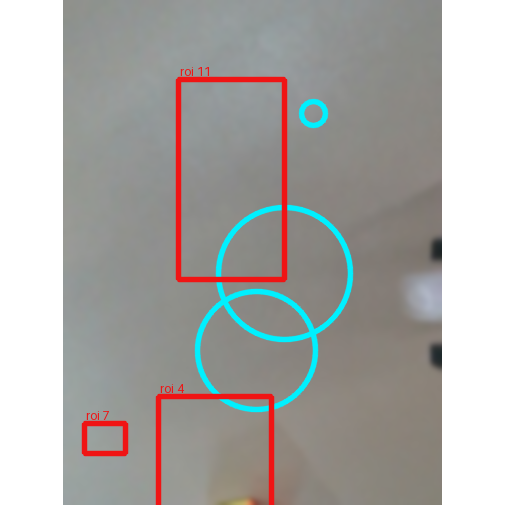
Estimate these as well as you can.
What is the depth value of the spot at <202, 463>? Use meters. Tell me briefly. Approximately 0.440 meters.
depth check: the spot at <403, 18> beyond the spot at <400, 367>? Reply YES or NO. NO
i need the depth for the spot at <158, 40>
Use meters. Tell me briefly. Approximately 0.275 meters.
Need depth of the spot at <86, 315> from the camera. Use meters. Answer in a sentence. Its depth is about 0.391 meters.
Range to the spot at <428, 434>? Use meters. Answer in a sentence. That's 0.348 meters.
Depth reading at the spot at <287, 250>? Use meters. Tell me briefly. 0.311 meters from the camera.
